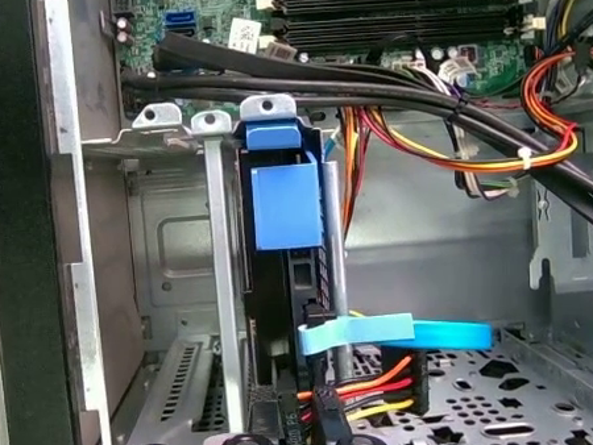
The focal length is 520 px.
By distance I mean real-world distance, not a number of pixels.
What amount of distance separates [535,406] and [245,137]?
18.7 centimetres

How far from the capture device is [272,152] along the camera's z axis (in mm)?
163

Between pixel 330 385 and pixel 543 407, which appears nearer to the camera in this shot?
pixel 330 385

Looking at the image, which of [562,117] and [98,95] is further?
[562,117]

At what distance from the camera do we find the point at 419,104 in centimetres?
24.4

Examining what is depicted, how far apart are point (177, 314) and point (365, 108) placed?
168 millimetres

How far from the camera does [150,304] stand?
0.315m

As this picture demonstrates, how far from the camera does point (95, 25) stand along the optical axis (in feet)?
0.843

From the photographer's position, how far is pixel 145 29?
0.286 meters

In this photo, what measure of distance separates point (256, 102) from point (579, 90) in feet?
0.709

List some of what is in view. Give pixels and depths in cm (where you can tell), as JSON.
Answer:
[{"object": "flat blue data cable", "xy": [399, 336]}, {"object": "disk", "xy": [287, 270], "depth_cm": 17.0}]

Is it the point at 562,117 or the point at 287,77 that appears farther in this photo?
the point at 562,117

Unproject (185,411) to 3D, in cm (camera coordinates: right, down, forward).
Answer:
(-4.7, 7.9, 22.1)

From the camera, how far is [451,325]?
0.164 meters

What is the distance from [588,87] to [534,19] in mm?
48

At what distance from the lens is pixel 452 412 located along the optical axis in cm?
24.7

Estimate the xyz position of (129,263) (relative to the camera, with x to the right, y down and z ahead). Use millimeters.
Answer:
(-97, 24, 300)

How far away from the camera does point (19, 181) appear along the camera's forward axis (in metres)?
0.139
